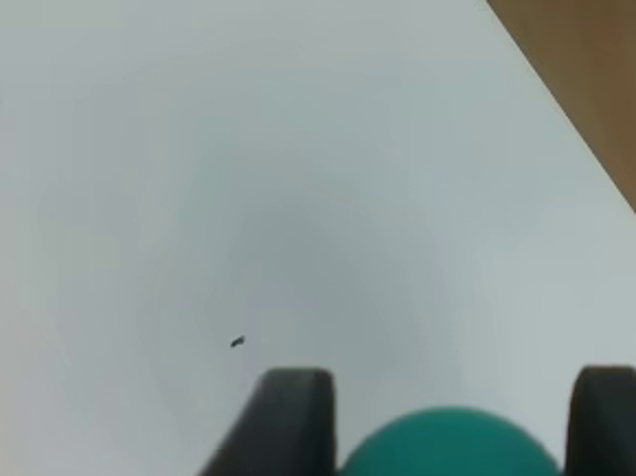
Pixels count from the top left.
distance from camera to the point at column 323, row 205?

Around 0.435m

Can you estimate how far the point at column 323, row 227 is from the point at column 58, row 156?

Around 0.091m

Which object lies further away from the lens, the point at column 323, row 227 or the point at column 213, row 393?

The point at column 323, row 227

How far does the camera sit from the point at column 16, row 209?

Around 0.366m

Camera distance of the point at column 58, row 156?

Around 0.382m

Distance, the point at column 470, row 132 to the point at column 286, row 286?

Around 0.137m

